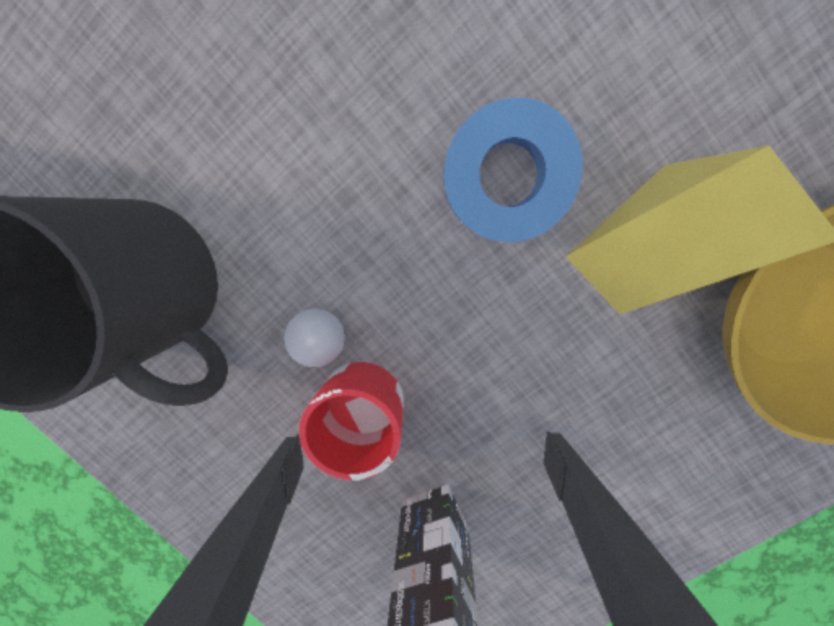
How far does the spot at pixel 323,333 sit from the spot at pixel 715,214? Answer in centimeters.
roughly 18.6 cm

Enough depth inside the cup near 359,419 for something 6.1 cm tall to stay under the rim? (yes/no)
no

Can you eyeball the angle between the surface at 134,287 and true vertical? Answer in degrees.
roughly 0 deg

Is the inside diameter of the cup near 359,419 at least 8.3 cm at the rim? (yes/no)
no

